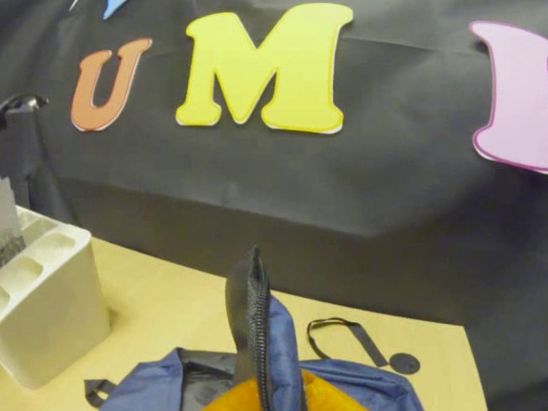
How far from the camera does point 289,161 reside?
50.7 cm

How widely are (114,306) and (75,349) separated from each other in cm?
15.6

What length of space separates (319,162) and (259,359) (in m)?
0.41

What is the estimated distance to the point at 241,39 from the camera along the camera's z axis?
1.646 feet

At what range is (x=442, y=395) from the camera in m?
0.30

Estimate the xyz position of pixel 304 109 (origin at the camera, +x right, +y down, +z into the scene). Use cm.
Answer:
(5.0, -19.0, 48.4)

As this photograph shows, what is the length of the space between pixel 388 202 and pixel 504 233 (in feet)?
0.69

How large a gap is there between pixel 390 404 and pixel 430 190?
1.145 ft

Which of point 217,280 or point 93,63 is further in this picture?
point 93,63

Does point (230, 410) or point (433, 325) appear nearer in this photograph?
point (230, 410)

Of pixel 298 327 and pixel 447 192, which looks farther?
pixel 298 327

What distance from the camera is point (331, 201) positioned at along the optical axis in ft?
1.59

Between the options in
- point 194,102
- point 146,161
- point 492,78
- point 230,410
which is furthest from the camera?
point 146,161

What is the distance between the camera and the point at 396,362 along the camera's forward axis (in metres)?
0.38

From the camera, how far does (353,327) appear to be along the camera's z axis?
473 millimetres

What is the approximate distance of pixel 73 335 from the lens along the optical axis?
317 millimetres

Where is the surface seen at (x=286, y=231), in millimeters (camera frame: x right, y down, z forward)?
(21, 52, 527)

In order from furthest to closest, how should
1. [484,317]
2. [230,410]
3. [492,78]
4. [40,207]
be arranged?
[40,207]
[484,317]
[492,78]
[230,410]

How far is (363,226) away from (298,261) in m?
0.15

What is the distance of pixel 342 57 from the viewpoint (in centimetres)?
43.8

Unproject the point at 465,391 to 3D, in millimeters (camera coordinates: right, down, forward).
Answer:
(299, 315, 296)

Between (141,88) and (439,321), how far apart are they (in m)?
0.89

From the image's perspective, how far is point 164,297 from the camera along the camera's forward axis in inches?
20.53
